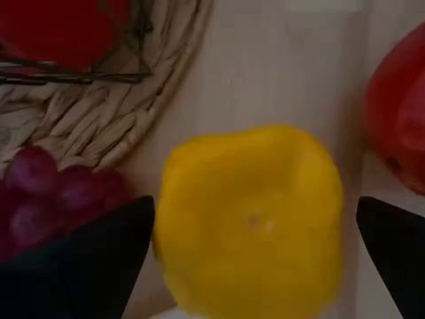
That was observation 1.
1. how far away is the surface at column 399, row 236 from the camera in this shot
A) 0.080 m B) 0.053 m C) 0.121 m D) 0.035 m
A)
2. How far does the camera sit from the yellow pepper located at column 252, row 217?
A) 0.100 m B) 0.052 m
A)
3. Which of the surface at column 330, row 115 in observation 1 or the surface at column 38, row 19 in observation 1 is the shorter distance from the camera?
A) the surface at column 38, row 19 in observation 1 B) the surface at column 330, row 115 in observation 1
A)
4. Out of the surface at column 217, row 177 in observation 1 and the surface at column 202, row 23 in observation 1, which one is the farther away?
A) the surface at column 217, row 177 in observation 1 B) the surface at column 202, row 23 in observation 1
B)
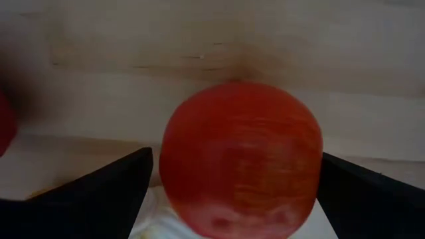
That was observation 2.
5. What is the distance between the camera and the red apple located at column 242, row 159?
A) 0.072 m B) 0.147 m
A)
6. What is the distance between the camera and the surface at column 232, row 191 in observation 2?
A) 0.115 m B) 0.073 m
B)
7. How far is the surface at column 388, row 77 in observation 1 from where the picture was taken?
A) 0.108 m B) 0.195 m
A)
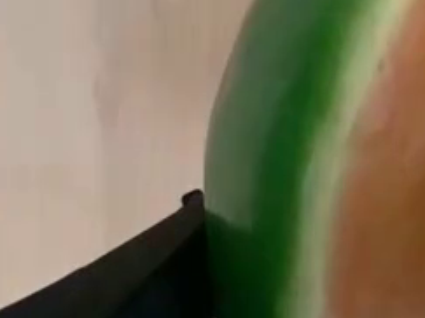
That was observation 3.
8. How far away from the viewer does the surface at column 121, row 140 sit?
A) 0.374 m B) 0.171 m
B)
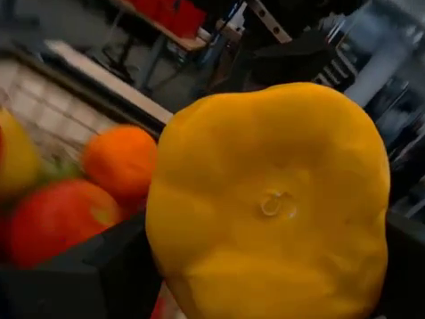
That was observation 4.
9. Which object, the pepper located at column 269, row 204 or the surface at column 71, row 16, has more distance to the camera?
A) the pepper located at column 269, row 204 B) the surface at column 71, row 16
B)
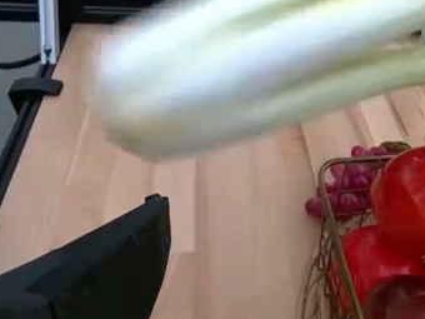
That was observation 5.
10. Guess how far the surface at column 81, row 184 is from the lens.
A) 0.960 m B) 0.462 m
B)
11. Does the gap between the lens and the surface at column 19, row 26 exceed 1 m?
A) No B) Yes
A)
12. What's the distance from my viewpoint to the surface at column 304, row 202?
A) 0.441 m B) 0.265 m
A)
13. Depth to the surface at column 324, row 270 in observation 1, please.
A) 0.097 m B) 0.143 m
A)
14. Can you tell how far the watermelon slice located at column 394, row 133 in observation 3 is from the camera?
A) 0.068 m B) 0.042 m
A)
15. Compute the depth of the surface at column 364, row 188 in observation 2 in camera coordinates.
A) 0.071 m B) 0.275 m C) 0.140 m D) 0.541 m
A)
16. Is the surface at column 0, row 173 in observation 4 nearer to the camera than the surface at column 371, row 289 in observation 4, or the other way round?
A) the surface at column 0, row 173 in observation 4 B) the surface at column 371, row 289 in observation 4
B)
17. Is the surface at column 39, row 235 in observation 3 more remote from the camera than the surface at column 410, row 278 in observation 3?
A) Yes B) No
A)
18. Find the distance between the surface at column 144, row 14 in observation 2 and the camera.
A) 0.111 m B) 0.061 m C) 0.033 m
A)
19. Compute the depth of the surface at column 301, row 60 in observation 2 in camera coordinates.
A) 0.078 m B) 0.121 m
B)
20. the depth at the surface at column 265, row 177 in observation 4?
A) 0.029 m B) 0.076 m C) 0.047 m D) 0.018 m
B)
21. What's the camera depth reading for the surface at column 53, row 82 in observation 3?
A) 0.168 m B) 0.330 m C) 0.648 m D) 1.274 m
A)
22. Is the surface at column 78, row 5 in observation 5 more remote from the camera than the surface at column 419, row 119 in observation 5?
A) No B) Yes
B)
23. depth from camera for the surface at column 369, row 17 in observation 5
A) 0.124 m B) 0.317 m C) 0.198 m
A)
